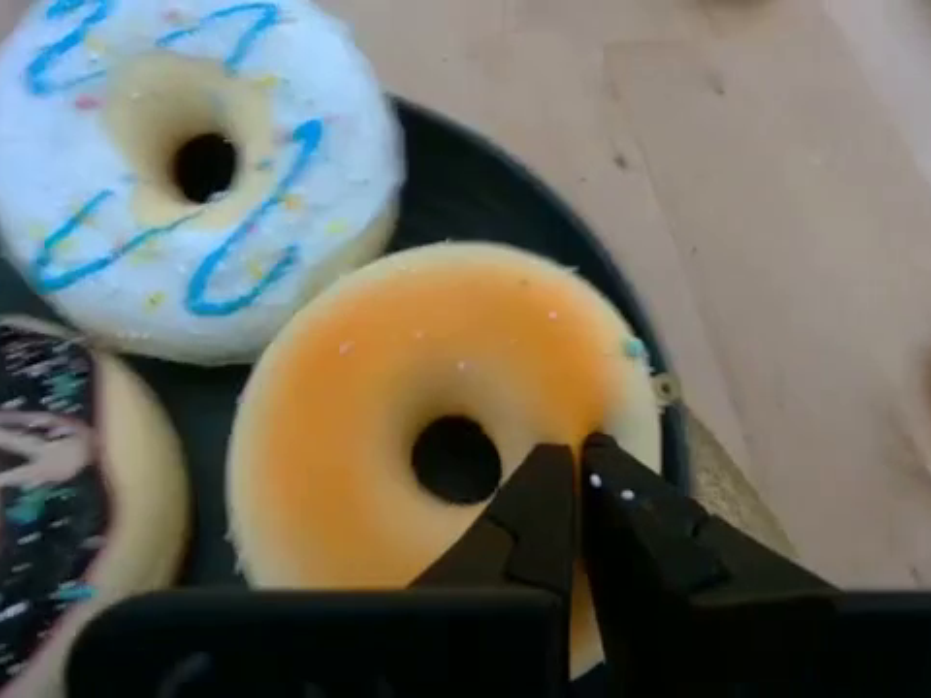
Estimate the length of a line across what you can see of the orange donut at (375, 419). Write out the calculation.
Actual size ≈ 7.5 cm
Opposite edges: (229, 496), (621, 318)
Apparent size = √((621 − 229)² + (496 − 318)²) = 431 px
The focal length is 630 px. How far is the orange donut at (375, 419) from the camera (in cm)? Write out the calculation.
Depth = focal length × actual size ÷ apparent size = 630 × 7.5 ÷ 431 = 11.0 cm
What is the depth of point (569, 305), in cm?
11.4
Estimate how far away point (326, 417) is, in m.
0.11
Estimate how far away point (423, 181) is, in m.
0.16
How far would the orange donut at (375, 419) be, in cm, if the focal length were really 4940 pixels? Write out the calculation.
Depth = focal length × actual size ÷ apparent size = 4940 × 7.5 ÷ 431 = 86.0 cm
